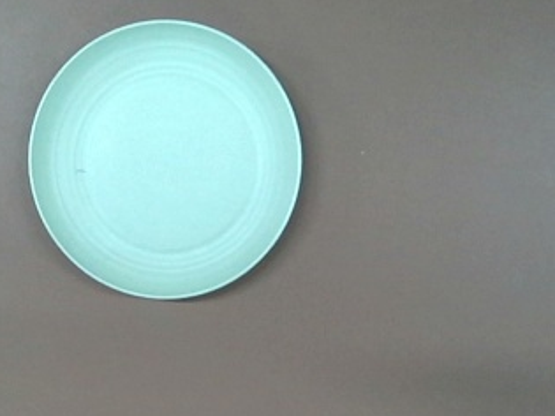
Q: Please check if the mint green round plate's width goes beyond 30 cm. (Y/N)
A: N
Q: Depth to the mint green round plate, please. I need it in cm.
A: 58.0
